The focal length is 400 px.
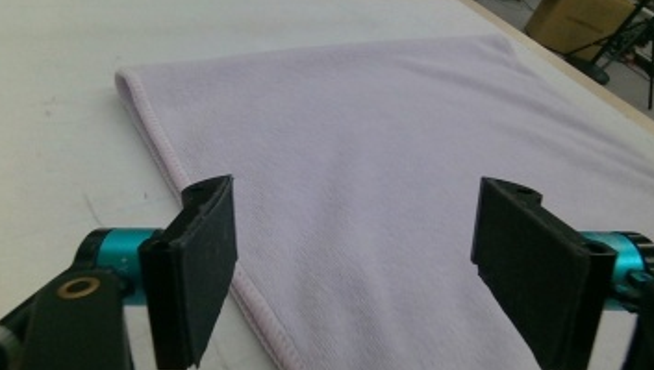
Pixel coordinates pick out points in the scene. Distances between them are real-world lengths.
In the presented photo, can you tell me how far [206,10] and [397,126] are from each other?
175 millimetres

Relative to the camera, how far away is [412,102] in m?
0.303

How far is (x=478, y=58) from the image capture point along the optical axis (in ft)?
1.313

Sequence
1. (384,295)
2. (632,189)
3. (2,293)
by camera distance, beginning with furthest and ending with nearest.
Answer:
(632,189), (384,295), (2,293)

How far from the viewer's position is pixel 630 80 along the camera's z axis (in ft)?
8.121

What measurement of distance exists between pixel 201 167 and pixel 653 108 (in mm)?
2798

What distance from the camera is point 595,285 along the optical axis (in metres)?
0.068

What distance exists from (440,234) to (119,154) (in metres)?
0.167

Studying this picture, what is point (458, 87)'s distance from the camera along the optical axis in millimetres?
343

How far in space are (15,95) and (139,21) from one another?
107 millimetres

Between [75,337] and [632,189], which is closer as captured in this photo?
[75,337]

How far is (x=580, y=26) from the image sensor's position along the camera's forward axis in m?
2.376

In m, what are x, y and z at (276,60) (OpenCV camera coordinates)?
(-0.036, -0.090, 0.289)

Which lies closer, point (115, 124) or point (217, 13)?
point (115, 124)

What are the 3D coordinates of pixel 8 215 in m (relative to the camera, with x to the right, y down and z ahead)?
(-0.125, 0.012, 0.154)

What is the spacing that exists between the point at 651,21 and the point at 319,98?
2909mm

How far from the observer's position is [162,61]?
249 mm

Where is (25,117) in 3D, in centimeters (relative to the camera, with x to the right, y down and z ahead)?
(-14.5, -3.3, 18.9)

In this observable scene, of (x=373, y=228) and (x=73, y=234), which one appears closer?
(x=73, y=234)

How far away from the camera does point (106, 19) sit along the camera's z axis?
0.264 meters

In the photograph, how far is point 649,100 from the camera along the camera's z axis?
230.0cm

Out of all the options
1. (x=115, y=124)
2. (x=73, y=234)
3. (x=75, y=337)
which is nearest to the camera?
(x=75, y=337)

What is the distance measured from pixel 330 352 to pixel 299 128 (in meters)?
0.134
